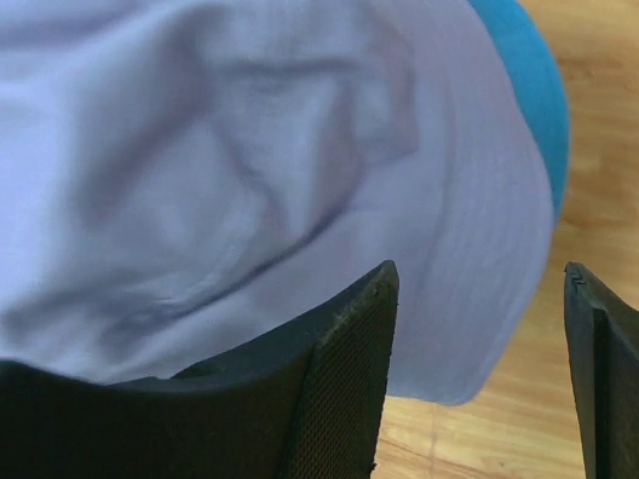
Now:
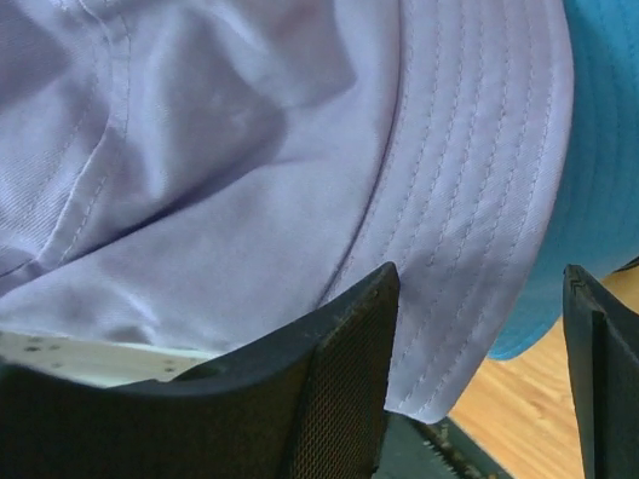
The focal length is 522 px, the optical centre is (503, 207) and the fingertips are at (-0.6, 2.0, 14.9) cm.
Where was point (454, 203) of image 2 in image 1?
[489, 244]
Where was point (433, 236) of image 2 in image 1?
[475, 267]
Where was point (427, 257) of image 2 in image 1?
[470, 284]
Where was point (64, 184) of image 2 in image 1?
[233, 223]
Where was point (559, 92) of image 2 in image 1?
[540, 172]
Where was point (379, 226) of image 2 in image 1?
[441, 259]
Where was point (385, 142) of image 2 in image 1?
[443, 195]
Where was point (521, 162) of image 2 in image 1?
[527, 216]
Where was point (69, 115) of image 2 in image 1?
[226, 156]
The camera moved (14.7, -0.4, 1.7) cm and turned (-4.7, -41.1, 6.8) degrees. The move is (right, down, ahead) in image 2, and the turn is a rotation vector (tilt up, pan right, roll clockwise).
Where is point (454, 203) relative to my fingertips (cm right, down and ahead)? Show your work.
Match in image 1: (489, 244)
Lens distortion: small
Corrected for the turn = (489, 244) rotated by (4.7, 41.1, -6.8) degrees = (936, 178)
Shift in x = 936 - 454 = 482 px
Pixels from centre = 936 - 503 = 433 px
Depth = (focal length * move right - pixels from centre * move ahead) / shift = (522 * 14.7 - 433 * 1.7) / 482 = (7673.4 - 736.1) / 482 = 6937.3 / 482 = 14.4 cm
Right of the camera = (x - centre x) * depth / focal length = (454 - 503) * 14.4 / 522 = -1.4 cm
Down from the camera = (y - centre y) * depth / focal length = (203 - 207) * 14.4 / 522 = -0.1 cm
From the fingertips = (right, down, depth) - fingertips = (-1.4, -0.1, 14.4) - (-0.6, 2.0, 14.9) = (-0.8, -2.1, -0.5) cm
Would closing now pinch that exact spot? maybe
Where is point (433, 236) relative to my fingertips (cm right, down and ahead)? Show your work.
Match in image 1: (475, 267)
Lens distortion: small
Corrected for the turn = (475, 267) rotated by (4.7, 41.1, -6.8) degrees = (917, 209)
Shift in x = 917 - 433 = 484 px
Pixels from centre = 917 - 503 = 414 px
Depth = (focal length * move right - pixels from centre * move ahead) / shift = (522 * 14.7 - 414 * 1.7) / 484 = (7673.4 - 703.8) / 484 = 6969.6 / 484 = 14.4 cm
Right of the camera = (x - centre x) * depth / focal length = (433 - 503) * 14.4 / 522 = -1.9 cm
Down from the camera = (y - centre y) * depth / focal length = (236 - 207) * 14.4 / 522 = 0.8 cm
From the fingertips = (right, down, depth) - fingertips = (-1.9, 0.8, 14.4) - (-0.6, 2.0, 14.9) = (-1.3, -1.2, -0.5) cm
Would closing now pinch that exact spot? maybe
